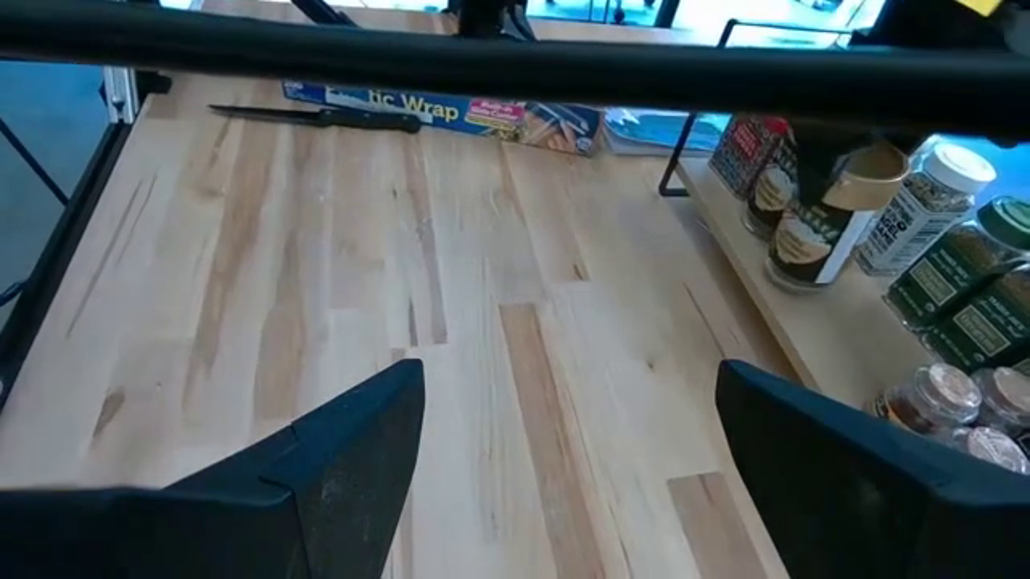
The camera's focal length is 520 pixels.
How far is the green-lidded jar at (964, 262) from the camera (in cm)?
36.6
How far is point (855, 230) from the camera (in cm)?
39.7
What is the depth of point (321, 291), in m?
0.409
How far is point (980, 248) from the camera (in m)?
0.364
